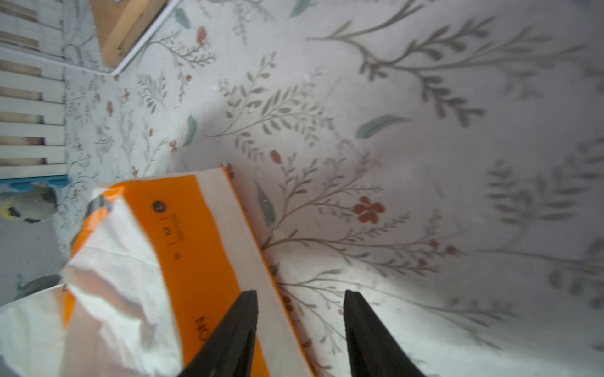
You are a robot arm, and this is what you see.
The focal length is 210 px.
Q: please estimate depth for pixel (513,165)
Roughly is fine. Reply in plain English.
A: From the viewpoint of this photo, pixel (513,165) is 8 cm away.
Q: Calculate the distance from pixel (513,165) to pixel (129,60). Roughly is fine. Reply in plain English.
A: distance from pixel (513,165) to pixel (129,60) is roughly 30 cm
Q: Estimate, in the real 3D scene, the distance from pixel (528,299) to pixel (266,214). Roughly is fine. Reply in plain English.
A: Pixel (266,214) lies at a distance from pixel (528,299) of about 13 cm.
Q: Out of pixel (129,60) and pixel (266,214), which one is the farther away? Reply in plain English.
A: Between pixel (129,60) and pixel (266,214), the more distant from the lens is pixel (129,60).
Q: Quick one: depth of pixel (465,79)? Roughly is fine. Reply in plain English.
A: Pixel (465,79) sits 8 cm from the camera.
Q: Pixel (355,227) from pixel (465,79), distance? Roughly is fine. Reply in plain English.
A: The segment joining pixel (355,227) and pixel (465,79) has a length of 8 cm.
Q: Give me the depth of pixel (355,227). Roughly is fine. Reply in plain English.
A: From the viewpoint of this photo, pixel (355,227) is 11 cm away.
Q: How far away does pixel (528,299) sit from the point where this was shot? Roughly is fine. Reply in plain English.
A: Along the camera's viewing axis, pixel (528,299) is 8 cm out.
